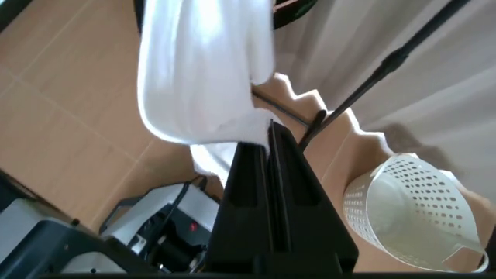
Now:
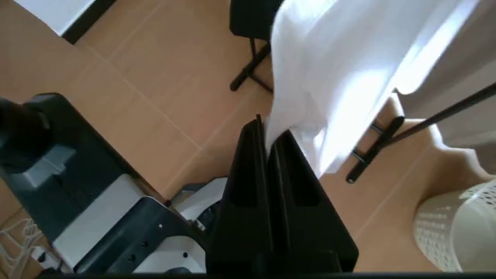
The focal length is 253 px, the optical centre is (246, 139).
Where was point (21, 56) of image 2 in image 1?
out of view
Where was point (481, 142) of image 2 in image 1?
[385, 125]
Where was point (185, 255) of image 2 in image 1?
[93, 271]
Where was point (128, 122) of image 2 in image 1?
[52, 142]
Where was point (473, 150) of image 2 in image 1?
[382, 133]
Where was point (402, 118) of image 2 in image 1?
[324, 112]
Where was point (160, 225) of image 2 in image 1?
[66, 246]
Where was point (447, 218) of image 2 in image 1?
[363, 195]
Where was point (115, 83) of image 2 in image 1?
[31, 101]
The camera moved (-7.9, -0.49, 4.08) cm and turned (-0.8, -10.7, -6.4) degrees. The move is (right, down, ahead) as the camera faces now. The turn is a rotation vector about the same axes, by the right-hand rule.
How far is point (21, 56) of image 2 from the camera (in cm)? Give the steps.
In image 1: out of view, so can't triangulate
Estimated depth ≈ 157.3 cm
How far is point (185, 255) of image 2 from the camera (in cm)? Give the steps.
In image 1: (93, 271)
Lens distortion: small
Corrected for the turn = (93, 271) rotated by (0.8, 10.7, 6.4) degrees = (140, 241)
Parallax in x = 140 − 185 = -45 px
Pixels from centre = 140 − 246 = -106 px
Depth = (focal length × move right − pixels from centre × move ahead) / parallax = (253 × (-7.9) − (-106) × 4.08) / (-45) = (-1998.7 − (-432.48)) / (-45) = -1566.22 / (-45) = 34.8 cm
